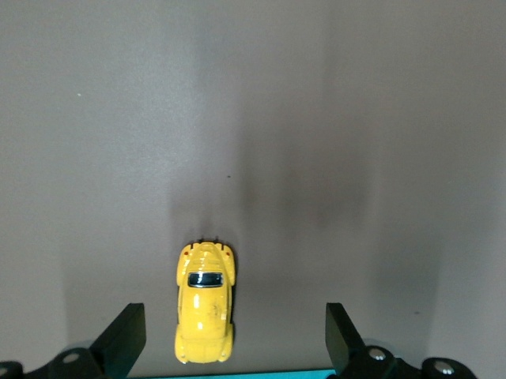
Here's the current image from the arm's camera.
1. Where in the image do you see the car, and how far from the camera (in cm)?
x=205, y=304, 22.7 cm
